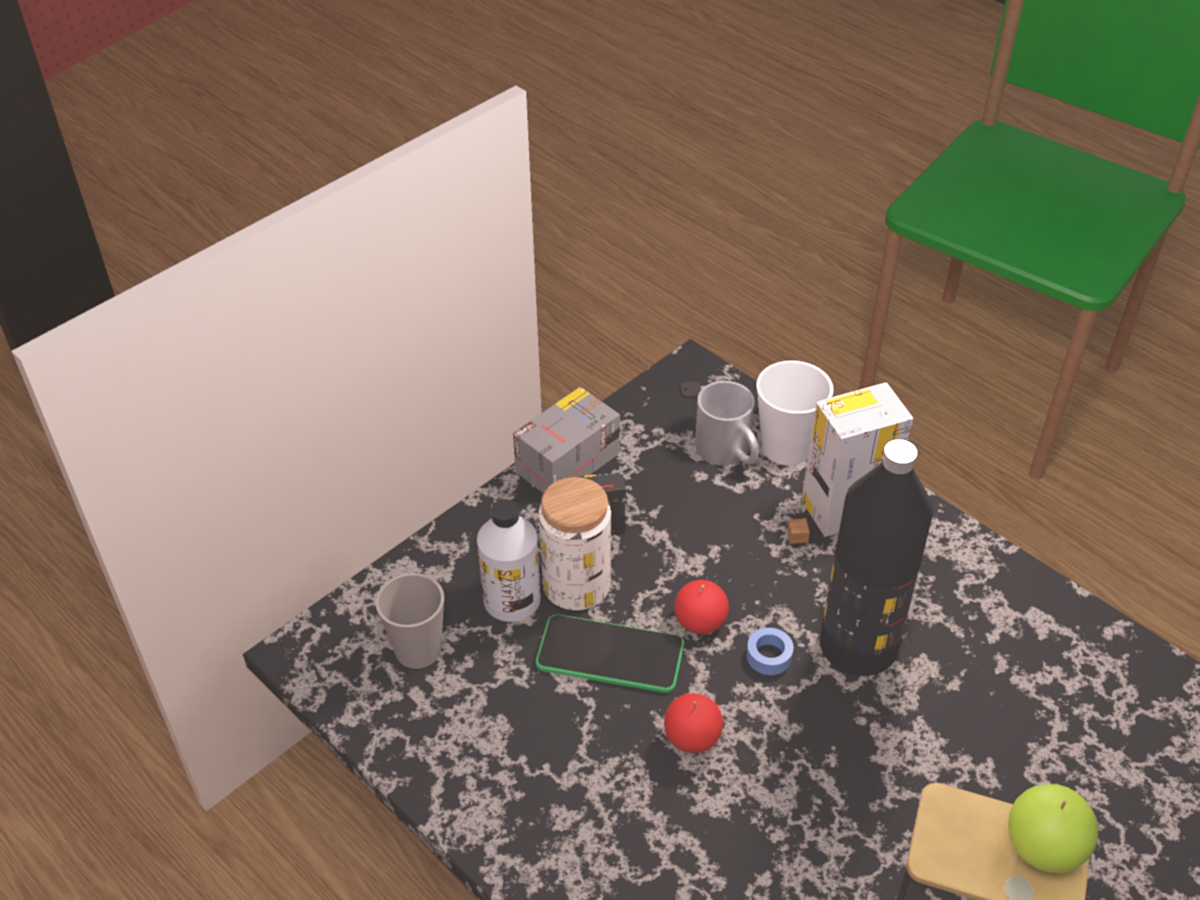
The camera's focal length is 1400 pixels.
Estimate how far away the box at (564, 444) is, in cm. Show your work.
Actual size: about 13.9 cm
Opposite edges: (520, 475), (613, 411)
Apparent size = sqrt((613 - 520)^2 + (475 - 411)^2) = 113 px
Depth = focal length * actual size / apparent size = 1400 * 13.9 / 113 = 172.2 cm
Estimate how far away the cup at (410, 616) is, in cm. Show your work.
Actual size: about 10.3 cm
Opposite edges: (410, 573), (410, 667)
Apparent size = 667 - 573 = 94 px
Depth = focal length * actual size / apparent size = 1400 * 10.3 / 94 = 153.4 cm
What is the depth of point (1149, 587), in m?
2.57
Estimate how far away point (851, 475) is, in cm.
160.9
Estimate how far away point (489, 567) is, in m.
1.53
